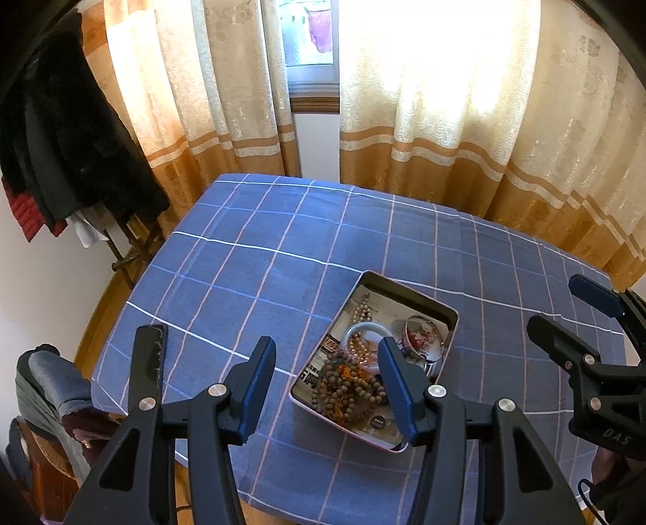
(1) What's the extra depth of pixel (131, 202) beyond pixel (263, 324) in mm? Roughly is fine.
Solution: 400 mm
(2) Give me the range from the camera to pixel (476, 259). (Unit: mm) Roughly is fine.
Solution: 398 mm
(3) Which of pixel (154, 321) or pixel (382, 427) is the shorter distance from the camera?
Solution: pixel (382, 427)
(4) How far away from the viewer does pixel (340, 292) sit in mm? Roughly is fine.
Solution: 373 mm
